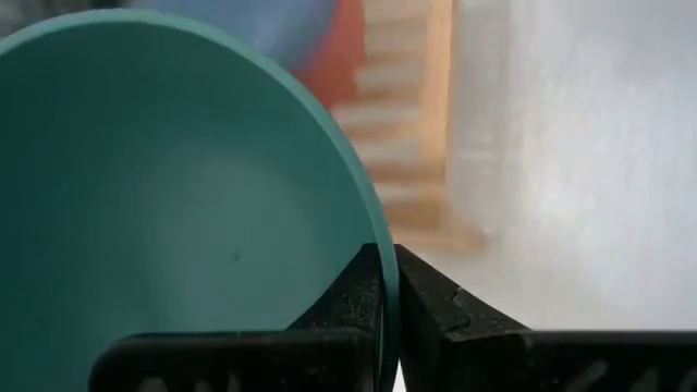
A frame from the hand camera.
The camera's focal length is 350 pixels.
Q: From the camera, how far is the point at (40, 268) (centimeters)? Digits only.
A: 12.9
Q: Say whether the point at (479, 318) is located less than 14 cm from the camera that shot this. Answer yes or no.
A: Yes
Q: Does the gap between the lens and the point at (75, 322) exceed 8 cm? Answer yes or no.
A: Yes
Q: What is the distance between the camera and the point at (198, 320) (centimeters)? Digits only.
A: 13.9
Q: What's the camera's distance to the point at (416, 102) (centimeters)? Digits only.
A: 22.5
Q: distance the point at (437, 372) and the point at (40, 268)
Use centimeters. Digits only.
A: 14.7
